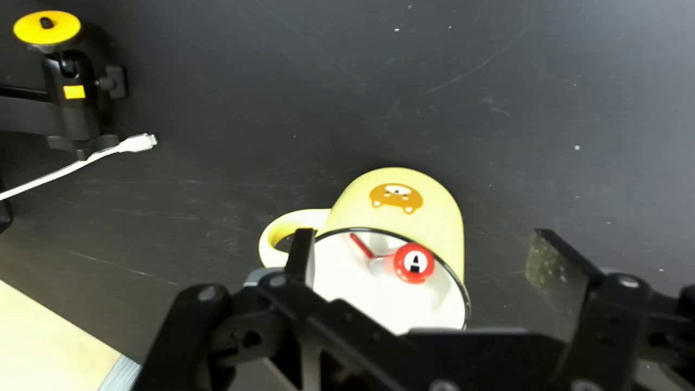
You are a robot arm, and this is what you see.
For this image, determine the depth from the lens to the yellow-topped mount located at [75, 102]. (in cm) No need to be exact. 26 centimeters
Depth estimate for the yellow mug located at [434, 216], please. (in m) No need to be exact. 0.21 meters
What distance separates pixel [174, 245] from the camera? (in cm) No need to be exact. 36 centimeters
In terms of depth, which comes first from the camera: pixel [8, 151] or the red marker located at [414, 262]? The red marker located at [414, 262]
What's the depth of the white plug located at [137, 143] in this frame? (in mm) 299 millimeters
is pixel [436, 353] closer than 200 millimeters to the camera Yes
